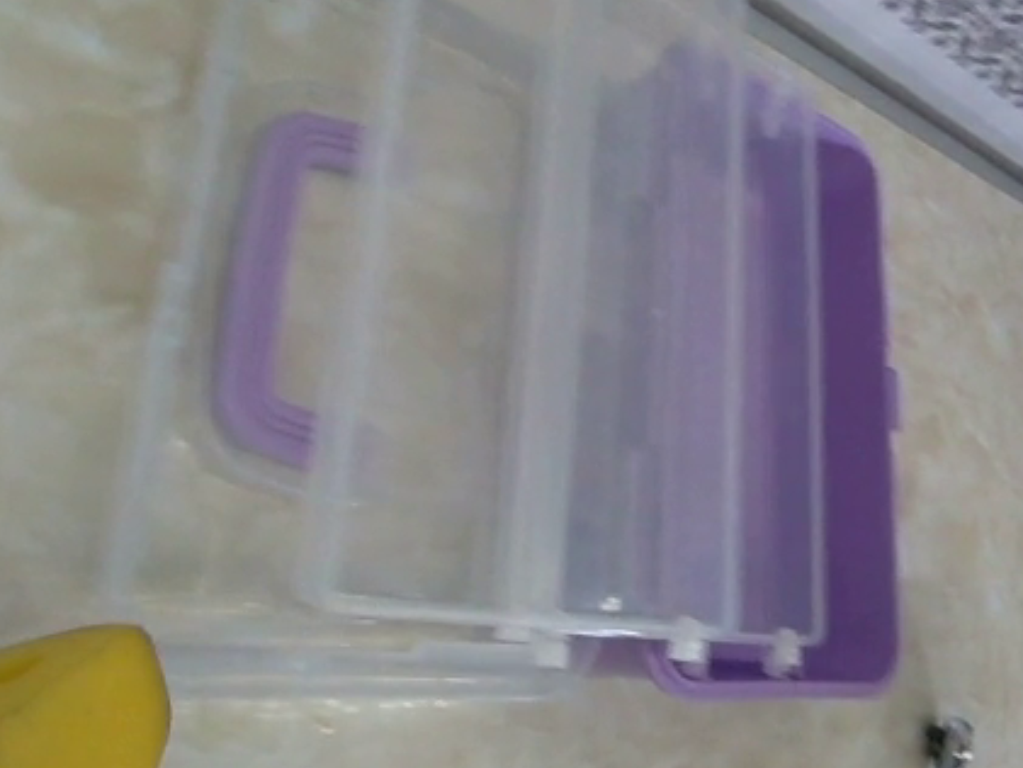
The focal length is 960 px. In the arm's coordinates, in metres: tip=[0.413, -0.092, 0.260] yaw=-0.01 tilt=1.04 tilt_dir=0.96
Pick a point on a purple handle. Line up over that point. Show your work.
Purple handle: pixel (302, 144)
Where the gripper would land: (22, 667)
Gap right in the picture: about 0.054 m
Gap up in the picture: about 0.182 m
Picture right, in the arm's axes = (cos(yaw), sin(yaw)) = (cos(-0.01), sin(-0.01)) = (1.000, -0.010)
Picture up, in the arm's axes = (-sin(yaw), cos(yaw)) = (0.010, 1.000)
Move = gap right * picture right + gap up * picture up = 0.054 * (1.000, -0.010) + 0.182 * (0.010, 1.000) = (0.056, 0.181) m
Target = tip + move = (0.413, -0.092) + (0.056, 0.181) = (0.469, 0.089) m
Distance to move = sqrt(0.056^2 + 0.181^2) = 0.189 m
Lined up already (within 0.02 m)? 0.189 >= 0.02, so no
